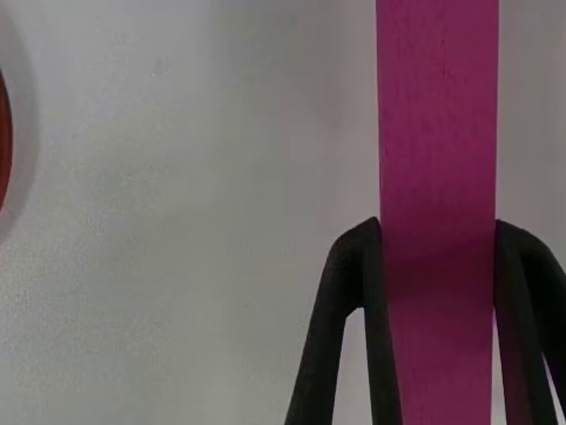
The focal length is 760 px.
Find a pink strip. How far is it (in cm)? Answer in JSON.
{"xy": [424, 144], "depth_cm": 11.2}
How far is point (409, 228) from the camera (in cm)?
11.6
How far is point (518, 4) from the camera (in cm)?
13.8
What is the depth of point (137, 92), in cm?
13.7
